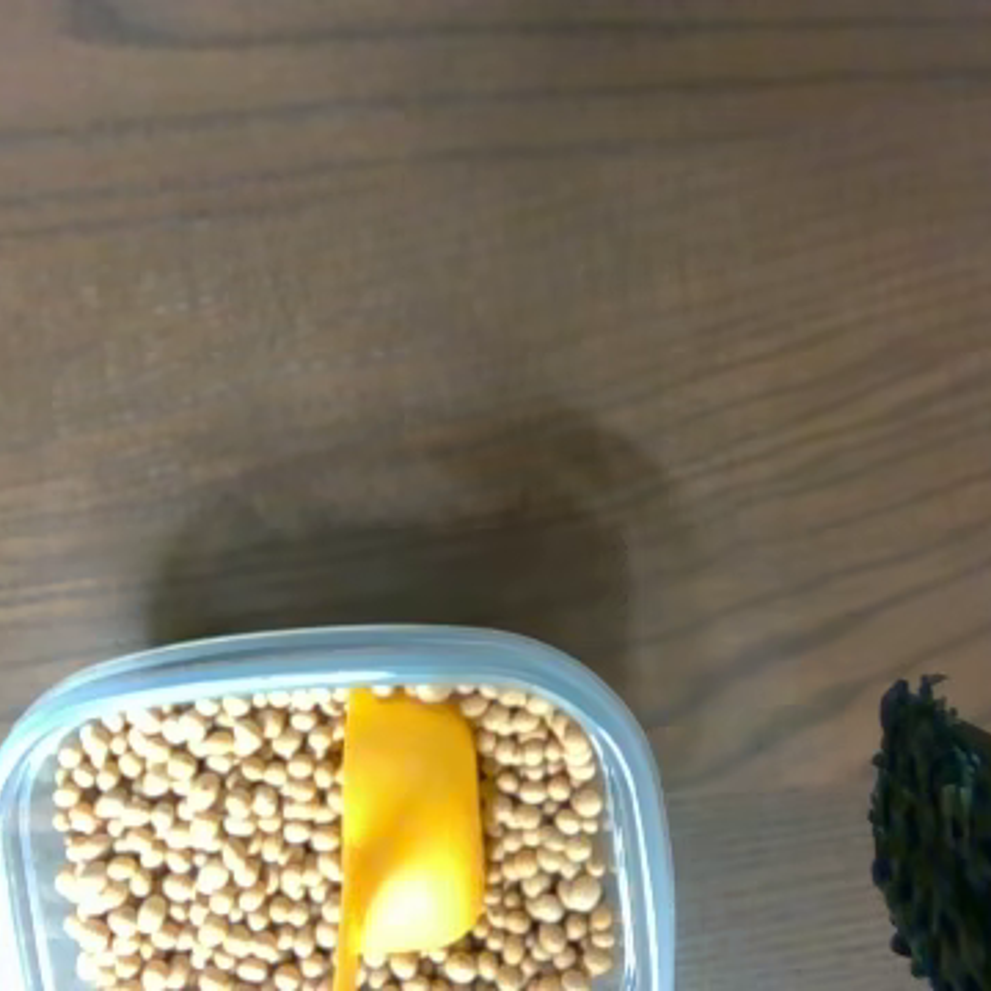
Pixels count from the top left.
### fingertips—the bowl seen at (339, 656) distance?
11.4 cm

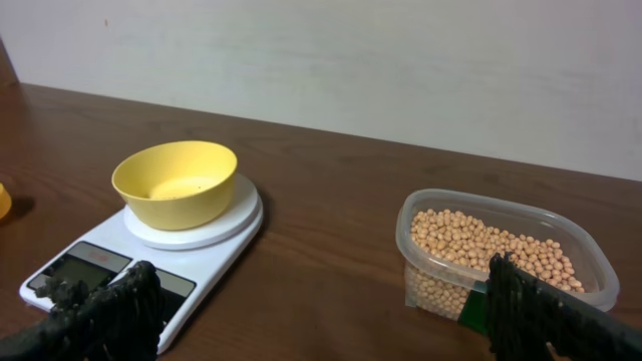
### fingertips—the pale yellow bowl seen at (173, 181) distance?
32.2 cm

